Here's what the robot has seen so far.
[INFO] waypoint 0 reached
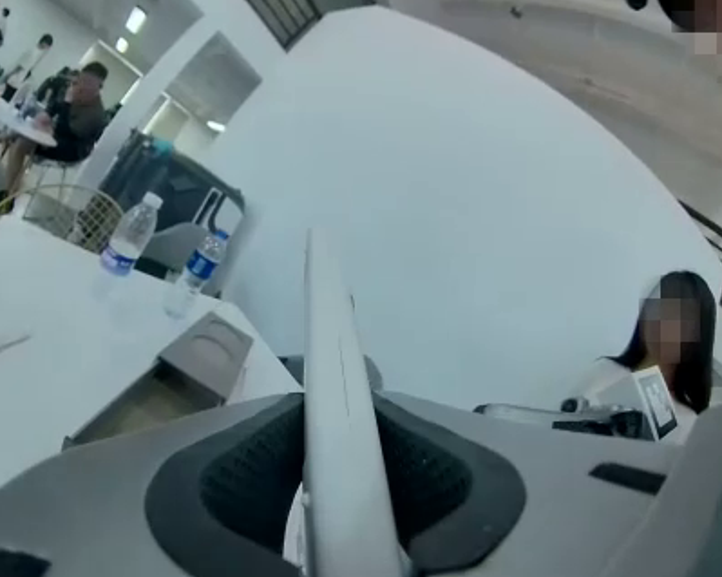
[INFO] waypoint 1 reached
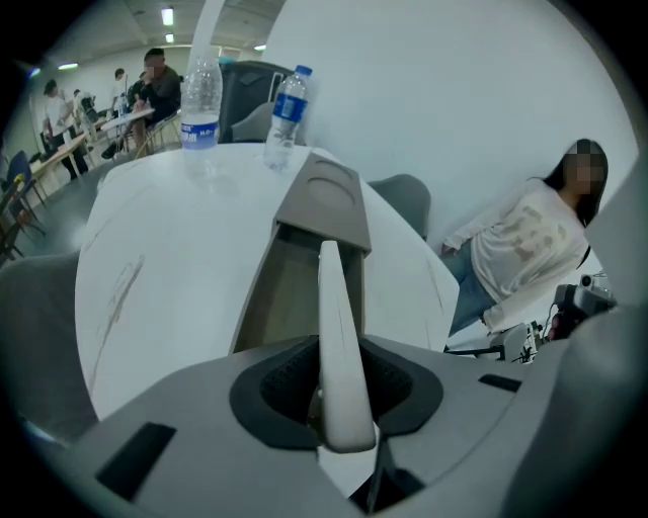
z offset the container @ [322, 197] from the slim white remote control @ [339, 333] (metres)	0.12
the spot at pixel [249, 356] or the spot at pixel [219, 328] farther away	spot at pixel [219, 328]
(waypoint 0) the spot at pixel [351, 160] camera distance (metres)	1.65
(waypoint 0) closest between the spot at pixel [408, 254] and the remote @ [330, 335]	remote @ [330, 335]
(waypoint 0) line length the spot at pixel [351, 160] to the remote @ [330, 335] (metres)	1.75
